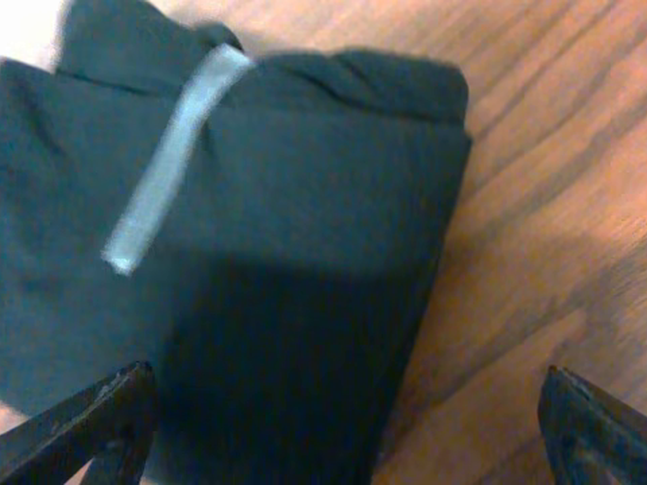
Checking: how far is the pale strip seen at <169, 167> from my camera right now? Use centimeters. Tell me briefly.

In camera coordinates, the pale strip seen at <169, 167> has a depth of 12.6 cm.

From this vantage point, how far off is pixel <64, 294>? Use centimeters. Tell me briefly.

Looking through the camera, pixel <64, 294> is about 12.6 cm away.

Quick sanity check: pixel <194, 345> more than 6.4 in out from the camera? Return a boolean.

false

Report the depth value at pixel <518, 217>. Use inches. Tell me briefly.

The distance from the camera to pixel <518, 217> is 4.8 in.

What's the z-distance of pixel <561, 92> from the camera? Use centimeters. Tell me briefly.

The distance between the lens and pixel <561, 92> is 13.1 cm.

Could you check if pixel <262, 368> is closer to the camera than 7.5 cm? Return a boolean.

false

